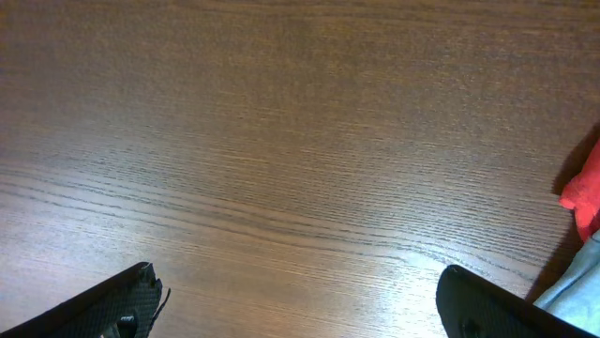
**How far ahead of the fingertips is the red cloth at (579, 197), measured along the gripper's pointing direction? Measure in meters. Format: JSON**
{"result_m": 0.097}

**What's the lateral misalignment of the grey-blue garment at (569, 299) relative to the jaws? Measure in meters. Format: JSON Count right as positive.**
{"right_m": 0.190}

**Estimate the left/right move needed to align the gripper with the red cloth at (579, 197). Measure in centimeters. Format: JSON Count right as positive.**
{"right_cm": 18.0}

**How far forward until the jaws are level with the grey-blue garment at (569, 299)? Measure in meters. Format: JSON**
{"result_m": 0.084}

